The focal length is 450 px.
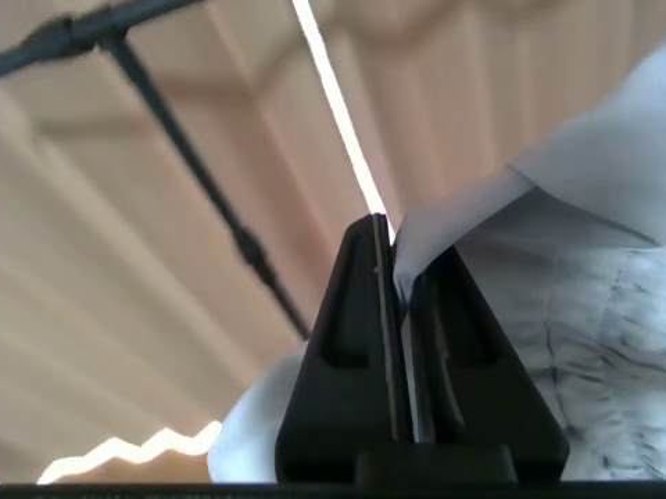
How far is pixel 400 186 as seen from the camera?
741 mm

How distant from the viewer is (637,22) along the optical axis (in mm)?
589

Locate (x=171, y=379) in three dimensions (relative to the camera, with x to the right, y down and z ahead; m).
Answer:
(-0.410, 0.331, 1.179)

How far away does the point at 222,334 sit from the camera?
102.0 cm

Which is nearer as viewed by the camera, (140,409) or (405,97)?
(405,97)

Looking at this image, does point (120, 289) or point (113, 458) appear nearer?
point (120, 289)

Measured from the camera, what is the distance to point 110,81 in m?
0.65

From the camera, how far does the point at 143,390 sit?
1202mm

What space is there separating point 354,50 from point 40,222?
0.60 m

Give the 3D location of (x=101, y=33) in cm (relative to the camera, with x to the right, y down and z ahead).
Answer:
(-20.0, -18.8, 40.4)

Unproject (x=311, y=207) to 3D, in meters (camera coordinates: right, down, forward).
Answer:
(-0.038, -0.078, 0.841)

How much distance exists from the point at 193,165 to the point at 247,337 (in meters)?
0.62

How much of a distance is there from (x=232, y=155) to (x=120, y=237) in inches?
10.43

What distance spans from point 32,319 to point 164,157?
50.8 cm

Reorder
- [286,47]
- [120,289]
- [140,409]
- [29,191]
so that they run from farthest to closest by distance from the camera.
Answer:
[140,409] → [120,289] → [29,191] → [286,47]

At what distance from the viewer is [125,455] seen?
1.45 meters

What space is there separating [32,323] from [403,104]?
0.87 metres

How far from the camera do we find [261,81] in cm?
66.0

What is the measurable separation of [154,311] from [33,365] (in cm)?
34.3

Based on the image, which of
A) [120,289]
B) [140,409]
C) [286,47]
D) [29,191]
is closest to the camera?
[286,47]

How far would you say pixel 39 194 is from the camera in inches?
30.02

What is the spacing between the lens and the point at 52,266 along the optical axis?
2.846ft

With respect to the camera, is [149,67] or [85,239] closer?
[149,67]
